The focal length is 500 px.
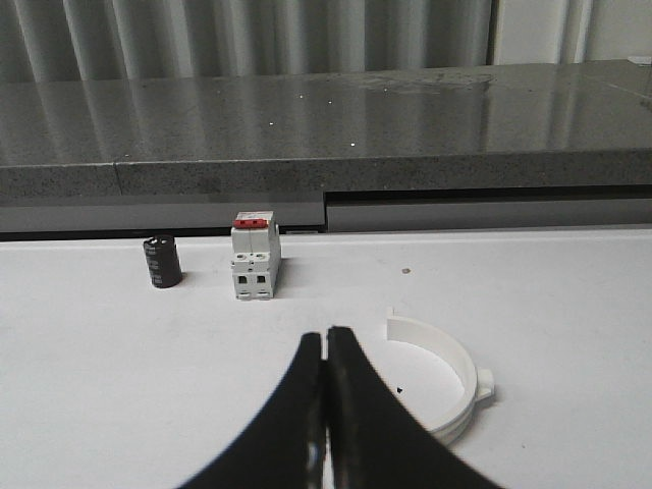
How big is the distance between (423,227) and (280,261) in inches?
7.03

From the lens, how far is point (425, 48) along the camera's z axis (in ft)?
3.407

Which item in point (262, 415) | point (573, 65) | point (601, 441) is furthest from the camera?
point (573, 65)

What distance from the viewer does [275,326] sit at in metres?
0.439

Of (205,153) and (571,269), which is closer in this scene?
(571,269)

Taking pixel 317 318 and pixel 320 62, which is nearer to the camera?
pixel 317 318

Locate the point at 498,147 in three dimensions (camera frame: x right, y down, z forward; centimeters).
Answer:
(19.1, -9.3, 54.7)

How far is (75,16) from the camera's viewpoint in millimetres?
1049

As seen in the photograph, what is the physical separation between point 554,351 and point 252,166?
1.119 ft

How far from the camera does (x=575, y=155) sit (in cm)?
52.2

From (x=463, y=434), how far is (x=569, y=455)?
62 millimetres

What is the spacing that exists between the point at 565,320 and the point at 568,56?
0.824m

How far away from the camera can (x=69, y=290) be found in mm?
511

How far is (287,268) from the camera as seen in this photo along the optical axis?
0.527m

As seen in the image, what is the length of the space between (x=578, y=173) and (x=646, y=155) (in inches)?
2.63

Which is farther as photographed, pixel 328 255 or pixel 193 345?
pixel 328 255

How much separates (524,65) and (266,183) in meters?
0.736

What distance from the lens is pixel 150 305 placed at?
48.0cm

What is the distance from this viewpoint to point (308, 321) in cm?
44.2

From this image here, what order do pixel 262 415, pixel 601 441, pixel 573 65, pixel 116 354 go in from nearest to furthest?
pixel 262 415, pixel 601 441, pixel 116 354, pixel 573 65

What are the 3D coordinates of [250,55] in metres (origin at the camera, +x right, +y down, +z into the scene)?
(-0.155, -0.377, 1.073)

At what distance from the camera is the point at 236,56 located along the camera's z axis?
107.3 cm

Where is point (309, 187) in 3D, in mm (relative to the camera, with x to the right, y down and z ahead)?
(-15, -50, 554)
